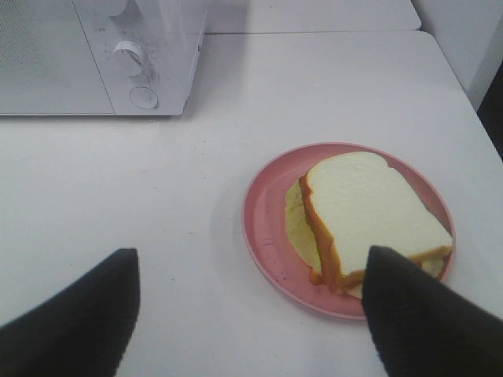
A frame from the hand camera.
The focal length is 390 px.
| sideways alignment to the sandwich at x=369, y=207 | right by 11.9 cm |
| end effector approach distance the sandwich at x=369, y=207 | 23.8 cm |
